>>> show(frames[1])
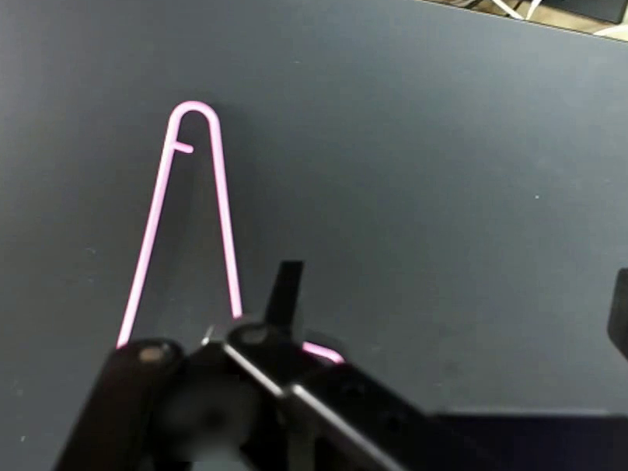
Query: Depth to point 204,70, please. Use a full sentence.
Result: In this image, the depth of point 204,70 is roughly 18.0 inches.
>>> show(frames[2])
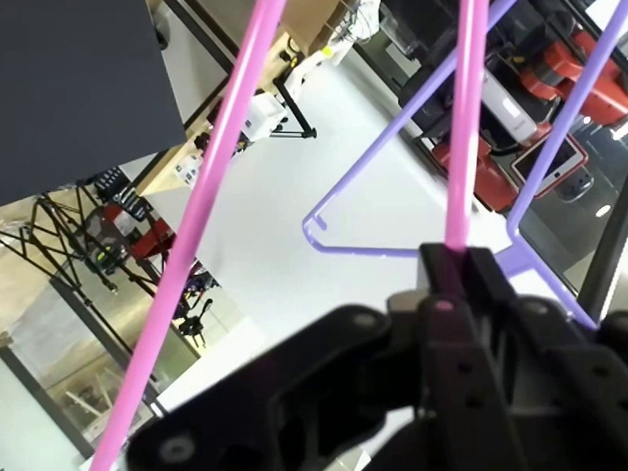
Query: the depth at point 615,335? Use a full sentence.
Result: In camera coordinates, point 615,335 has a depth of 4.5 inches.
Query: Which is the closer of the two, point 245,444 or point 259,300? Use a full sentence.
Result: In this photo, of point 245,444 and point 259,300, the one closer to the camera is point 245,444.
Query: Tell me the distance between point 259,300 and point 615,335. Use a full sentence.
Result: The segment joining point 259,300 and point 615,335 has a length of 111.6 inches.
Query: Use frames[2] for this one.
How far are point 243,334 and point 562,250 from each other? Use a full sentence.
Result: Going straight from point 243,334 to point 562,250 covers 83.0 inches.
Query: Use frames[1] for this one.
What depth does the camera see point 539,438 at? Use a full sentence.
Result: The distance from the camera to point 539,438 is 3.5 inches.
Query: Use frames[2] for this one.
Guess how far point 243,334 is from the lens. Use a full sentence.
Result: From the lens, point 243,334 is about 136.8 inches away.
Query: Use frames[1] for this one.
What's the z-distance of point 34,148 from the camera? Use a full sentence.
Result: The range from the camera to point 34,148 is 19.1 inches.
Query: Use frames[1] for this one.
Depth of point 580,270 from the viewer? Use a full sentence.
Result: Point 580,270 is at a depth of 18.3 inches.
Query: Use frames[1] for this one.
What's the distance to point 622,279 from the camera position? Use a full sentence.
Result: The z-distance from the camera to point 622,279 is 5.8 inches.
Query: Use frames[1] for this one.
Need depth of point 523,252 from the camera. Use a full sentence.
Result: The z-distance from the camera to point 523,252 is 18.3 inches.
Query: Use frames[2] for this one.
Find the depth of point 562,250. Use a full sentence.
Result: The depth of point 562,250 is 143.1 inches.
